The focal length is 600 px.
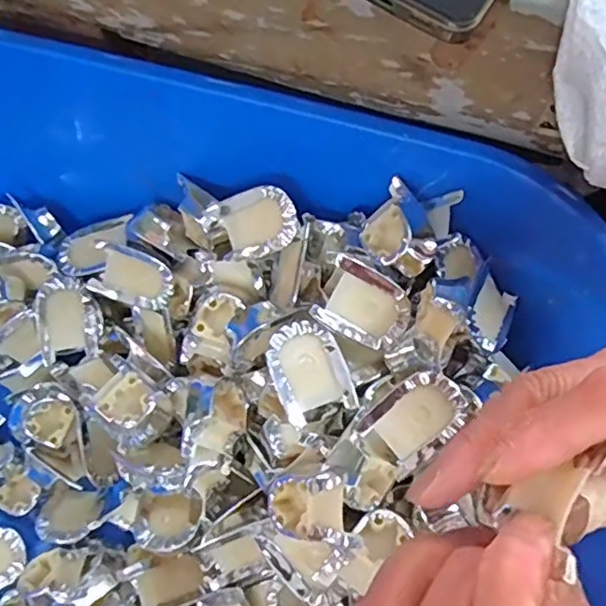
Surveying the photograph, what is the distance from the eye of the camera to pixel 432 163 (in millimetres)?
344

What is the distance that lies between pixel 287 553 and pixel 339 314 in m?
0.134

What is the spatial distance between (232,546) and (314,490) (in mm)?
76

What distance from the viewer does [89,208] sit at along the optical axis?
17.44 inches

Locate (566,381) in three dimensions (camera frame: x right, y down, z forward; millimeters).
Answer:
(77, 23, 177)

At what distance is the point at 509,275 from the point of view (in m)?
0.369

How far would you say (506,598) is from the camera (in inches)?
5.72

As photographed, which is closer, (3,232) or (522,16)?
(522,16)

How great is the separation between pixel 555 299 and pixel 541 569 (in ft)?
0.765

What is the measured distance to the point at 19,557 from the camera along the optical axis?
419 mm

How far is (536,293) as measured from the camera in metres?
0.361

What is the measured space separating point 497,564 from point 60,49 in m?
0.340

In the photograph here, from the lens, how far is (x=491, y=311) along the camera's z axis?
361 mm

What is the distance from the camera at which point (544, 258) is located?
0.348 meters

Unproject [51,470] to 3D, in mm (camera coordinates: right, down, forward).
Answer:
(-170, 113, 409)

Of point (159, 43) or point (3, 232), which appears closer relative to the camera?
point (159, 43)

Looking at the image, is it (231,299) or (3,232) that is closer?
(231,299)

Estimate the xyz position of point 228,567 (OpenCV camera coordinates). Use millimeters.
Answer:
(-43, 154, 353)

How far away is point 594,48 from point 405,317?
0.519ft

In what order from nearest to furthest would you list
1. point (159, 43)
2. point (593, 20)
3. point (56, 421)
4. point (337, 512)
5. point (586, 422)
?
point (586, 422) < point (593, 20) < point (337, 512) < point (159, 43) < point (56, 421)

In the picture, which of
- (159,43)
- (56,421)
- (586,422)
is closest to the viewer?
(586,422)

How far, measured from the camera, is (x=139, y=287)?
0.390m

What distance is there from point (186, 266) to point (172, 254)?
14 mm
